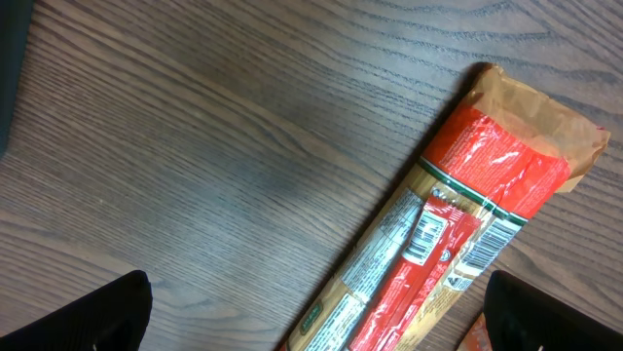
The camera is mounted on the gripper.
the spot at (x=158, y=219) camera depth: 24 cm.
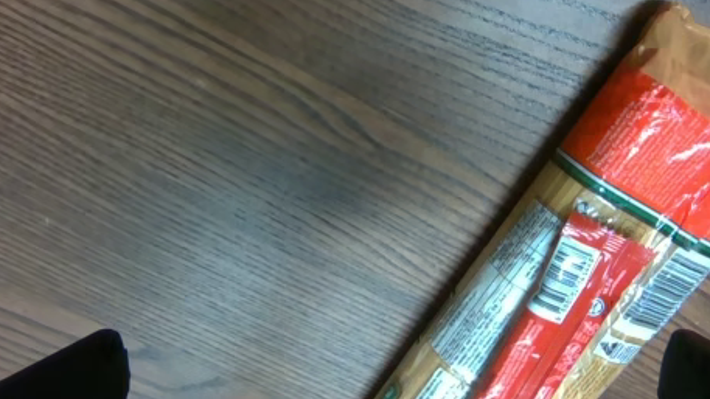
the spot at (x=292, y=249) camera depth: 24 cm.
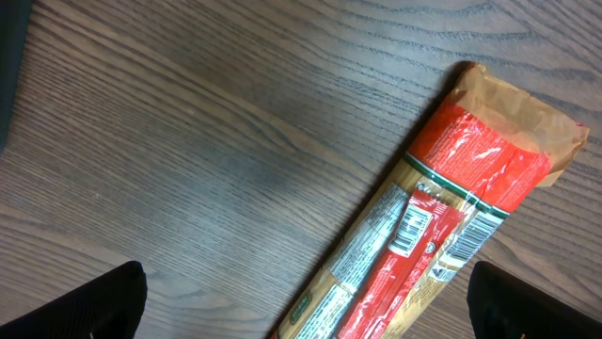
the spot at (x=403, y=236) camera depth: 19 cm.
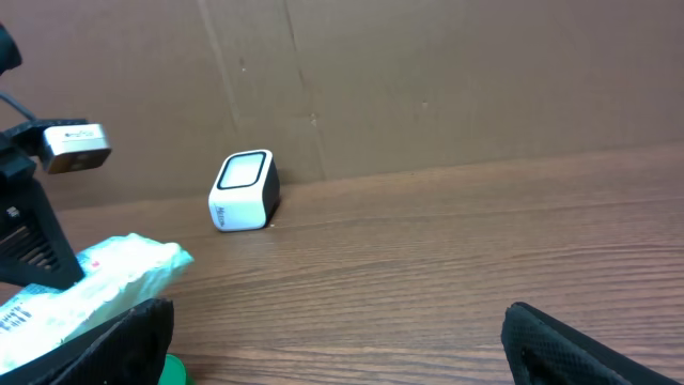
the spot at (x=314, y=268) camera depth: 42 cm.
